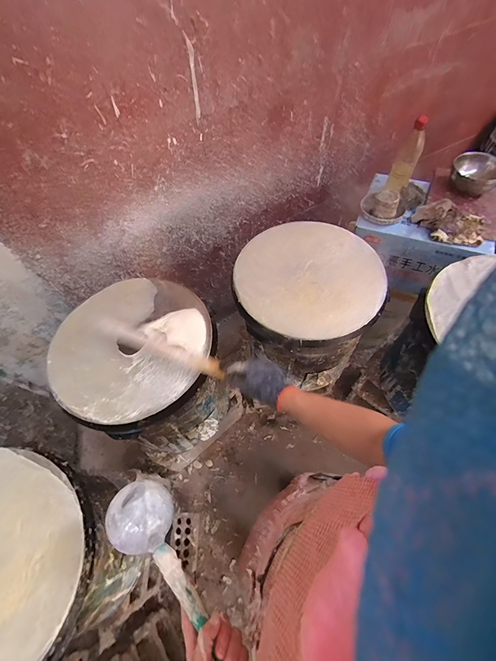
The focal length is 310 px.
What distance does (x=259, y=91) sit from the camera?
904 mm

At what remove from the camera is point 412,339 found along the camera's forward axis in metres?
0.872

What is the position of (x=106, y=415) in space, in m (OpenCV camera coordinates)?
(-0.294, 0.177, 0.651)

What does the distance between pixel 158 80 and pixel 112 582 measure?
115.5cm

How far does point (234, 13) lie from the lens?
734 millimetres

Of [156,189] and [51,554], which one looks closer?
[51,554]

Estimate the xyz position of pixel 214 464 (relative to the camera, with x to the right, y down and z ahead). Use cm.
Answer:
(-15.0, 59.4, 138.5)

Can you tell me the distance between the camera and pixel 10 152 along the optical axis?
704mm

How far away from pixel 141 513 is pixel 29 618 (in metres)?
0.272

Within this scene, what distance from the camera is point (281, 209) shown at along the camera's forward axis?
1338mm

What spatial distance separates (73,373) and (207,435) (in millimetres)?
386

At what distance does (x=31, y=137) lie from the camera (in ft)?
2.313

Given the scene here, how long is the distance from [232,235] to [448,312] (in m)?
0.849

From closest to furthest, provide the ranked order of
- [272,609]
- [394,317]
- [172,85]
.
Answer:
[272,609] < [172,85] < [394,317]

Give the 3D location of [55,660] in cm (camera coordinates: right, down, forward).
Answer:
(-30.3, 52.0, 49.2)

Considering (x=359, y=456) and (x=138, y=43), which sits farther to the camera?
(x=138, y=43)

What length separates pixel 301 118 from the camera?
1046mm

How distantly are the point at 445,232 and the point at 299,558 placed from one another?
94.4 centimetres

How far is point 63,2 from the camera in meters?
0.580

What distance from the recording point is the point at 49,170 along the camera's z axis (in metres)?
0.772

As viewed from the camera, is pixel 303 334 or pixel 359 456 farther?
pixel 303 334

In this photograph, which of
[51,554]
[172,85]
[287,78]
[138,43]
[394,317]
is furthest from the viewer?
[394,317]

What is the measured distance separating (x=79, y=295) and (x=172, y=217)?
0.431m
